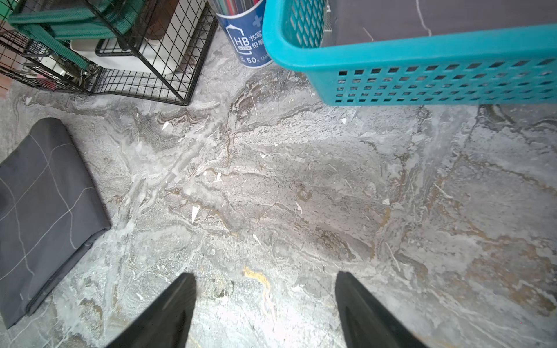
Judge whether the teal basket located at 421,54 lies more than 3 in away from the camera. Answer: Yes.
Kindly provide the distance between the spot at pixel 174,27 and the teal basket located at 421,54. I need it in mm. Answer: It's about 281 mm.
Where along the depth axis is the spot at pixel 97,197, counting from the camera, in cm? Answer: Around 29.2 cm.
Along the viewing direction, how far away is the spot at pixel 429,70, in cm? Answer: Roughly 13.2 cm.
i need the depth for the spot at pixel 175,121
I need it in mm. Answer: It's about 287 mm away.
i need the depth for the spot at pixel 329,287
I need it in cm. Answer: About 18.3 cm.
